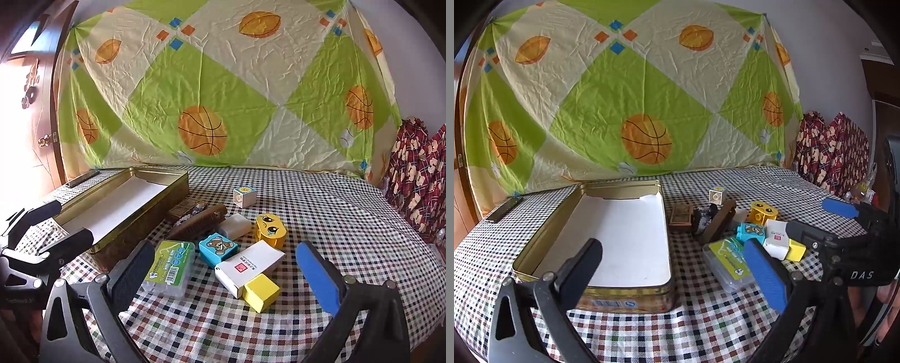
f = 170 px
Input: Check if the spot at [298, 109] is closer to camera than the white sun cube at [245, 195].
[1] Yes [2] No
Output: 2
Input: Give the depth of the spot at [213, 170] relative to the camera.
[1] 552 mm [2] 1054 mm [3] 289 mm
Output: 1
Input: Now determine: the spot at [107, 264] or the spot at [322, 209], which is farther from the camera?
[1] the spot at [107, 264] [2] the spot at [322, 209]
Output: 2
